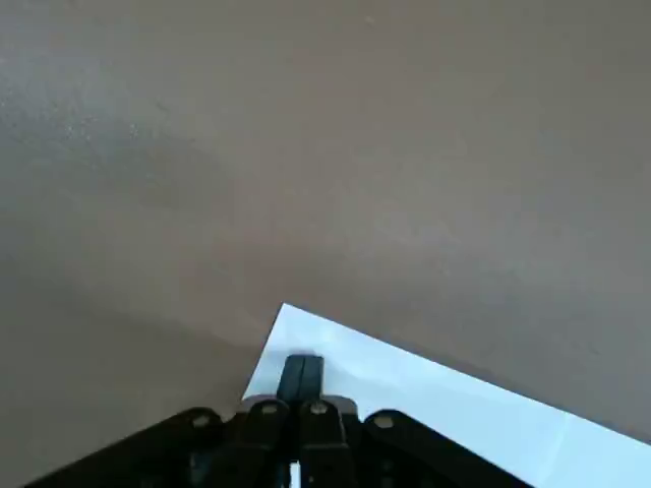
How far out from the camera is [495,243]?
0.166 meters

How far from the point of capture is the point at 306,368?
0.138 m

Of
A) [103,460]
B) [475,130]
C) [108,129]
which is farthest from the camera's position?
[475,130]

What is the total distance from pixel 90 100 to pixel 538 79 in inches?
6.84

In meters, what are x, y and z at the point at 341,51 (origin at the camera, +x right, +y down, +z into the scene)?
(0.005, -0.075, 0.149)

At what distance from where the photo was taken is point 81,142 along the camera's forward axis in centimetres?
13.9

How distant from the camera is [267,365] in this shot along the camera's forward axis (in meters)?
0.155

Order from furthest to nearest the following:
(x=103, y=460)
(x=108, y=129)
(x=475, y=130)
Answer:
1. (x=475, y=130)
2. (x=108, y=129)
3. (x=103, y=460)

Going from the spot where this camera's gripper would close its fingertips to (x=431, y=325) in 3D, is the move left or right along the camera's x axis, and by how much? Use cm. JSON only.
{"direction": "right", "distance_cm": 5.2}

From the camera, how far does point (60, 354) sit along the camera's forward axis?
0.473 feet

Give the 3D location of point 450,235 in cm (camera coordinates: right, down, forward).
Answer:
(5.1, -0.6, 16.3)

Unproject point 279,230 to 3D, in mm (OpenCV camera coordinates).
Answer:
(-18, -7, 152)

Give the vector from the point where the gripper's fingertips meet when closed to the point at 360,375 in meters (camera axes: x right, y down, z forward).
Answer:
(0.022, 0.001, 0.005)

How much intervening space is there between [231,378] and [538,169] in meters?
0.153

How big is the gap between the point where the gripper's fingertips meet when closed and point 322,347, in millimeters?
13

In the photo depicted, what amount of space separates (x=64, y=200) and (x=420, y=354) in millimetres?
149

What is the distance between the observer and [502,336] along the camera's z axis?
0.171m

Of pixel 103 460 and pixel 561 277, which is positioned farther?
pixel 561 277

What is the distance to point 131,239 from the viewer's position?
0.144m

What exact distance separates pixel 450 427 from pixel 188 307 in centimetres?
12.1

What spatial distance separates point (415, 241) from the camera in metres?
0.161

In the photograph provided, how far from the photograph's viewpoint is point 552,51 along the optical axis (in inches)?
6.37

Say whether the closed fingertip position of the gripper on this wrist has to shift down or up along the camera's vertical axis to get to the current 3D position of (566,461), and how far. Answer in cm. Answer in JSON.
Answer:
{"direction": "down", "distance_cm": 4.6}

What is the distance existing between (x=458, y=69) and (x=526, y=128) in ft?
0.125

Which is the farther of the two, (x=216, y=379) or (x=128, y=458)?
(x=216, y=379)

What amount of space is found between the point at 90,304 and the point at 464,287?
0.481 feet
